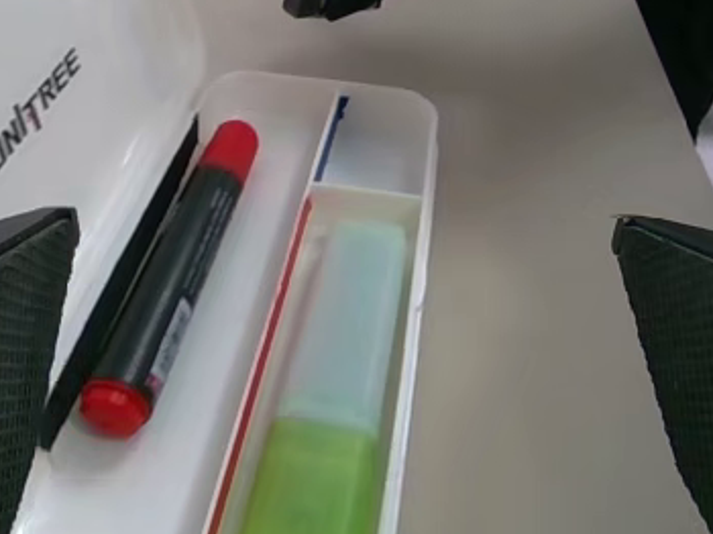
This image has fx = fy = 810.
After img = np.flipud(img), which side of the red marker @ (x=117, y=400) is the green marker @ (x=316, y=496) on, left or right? Right.
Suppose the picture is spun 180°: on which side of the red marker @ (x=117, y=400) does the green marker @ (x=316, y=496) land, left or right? Left.
